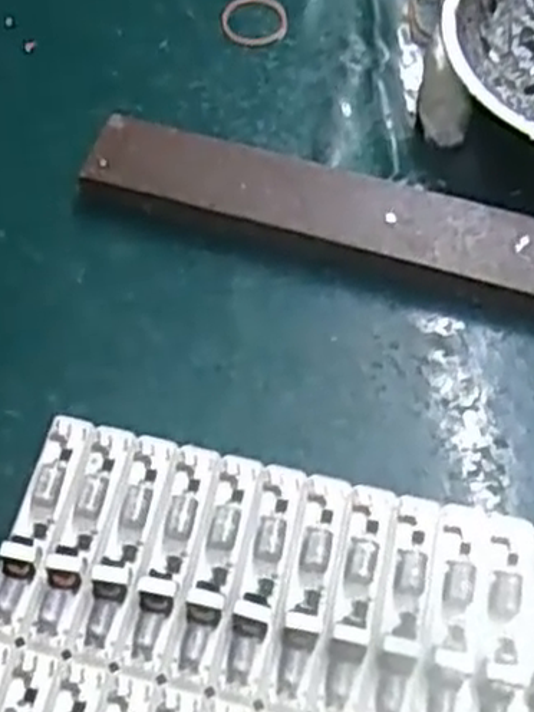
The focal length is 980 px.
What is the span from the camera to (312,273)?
1.220 ft

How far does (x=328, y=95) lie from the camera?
1.382 feet

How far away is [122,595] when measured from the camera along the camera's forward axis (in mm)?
305

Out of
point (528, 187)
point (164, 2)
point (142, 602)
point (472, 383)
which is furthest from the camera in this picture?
point (164, 2)

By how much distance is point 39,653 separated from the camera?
0.301 m

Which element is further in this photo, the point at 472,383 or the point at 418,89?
the point at 418,89

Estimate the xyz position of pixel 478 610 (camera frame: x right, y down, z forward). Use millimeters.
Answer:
(65, 78, 308)

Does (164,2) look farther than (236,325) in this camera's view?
Yes

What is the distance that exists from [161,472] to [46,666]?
0.070m

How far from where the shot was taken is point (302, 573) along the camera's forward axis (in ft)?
1.029

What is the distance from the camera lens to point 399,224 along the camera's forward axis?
0.366 metres

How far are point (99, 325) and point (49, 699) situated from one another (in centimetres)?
13.4

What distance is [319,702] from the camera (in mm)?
297

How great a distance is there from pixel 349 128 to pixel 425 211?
64 millimetres

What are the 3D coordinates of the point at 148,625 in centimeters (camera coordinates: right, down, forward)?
(-3.6, 8.2, 30.3)

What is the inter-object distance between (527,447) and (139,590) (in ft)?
0.455

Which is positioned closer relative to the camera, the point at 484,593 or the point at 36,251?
the point at 484,593

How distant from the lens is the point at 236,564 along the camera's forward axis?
316 mm

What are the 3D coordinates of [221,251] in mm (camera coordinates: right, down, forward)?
(-18, -41, 377)

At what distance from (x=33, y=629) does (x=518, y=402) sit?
7.07 inches

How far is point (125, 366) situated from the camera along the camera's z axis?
0.354 m

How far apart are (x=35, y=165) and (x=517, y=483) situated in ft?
0.767

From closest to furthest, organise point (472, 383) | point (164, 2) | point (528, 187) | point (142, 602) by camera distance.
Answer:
point (142, 602) → point (472, 383) → point (528, 187) → point (164, 2)
